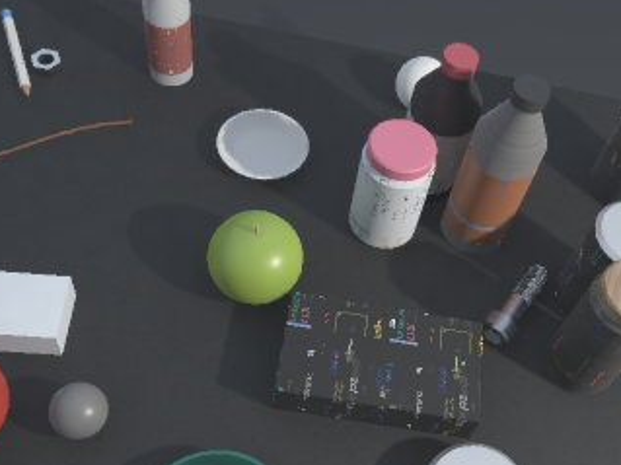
> Give the 3D distance separating the ball at (x=78, y=411) and the jar at (x=392, y=183). Reply in plain English.
It's about 30.3 cm.
> camera to the jar at (x=392, y=183) distance pls
Reply in plain English.
Its depth is about 68.6 cm.
> So is the ball at (x=78, y=411) further from the camera than 32 cm, would you say?
yep
> Next: depth of pixel (x=382, y=10) minus depth of pixel (x=378, y=321). Reply in plain English.
About 150.6 cm further away.
> Okay, pixel (x=279, y=152) versus pixel (x=495, y=57): which one's closer to the camera? Reply in plain English.
Pixel (x=279, y=152) is the nearer one.
